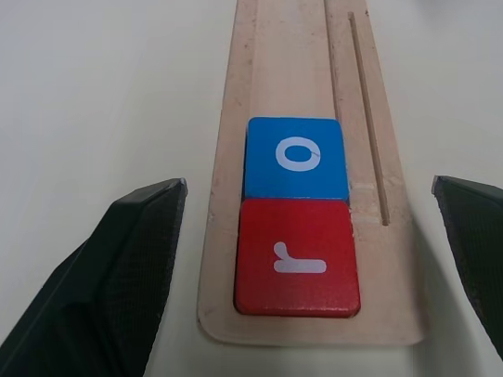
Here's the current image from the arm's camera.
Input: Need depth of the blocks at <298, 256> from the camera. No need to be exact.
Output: Roughly 10 cm.
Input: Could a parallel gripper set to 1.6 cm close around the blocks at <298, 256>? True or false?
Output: false
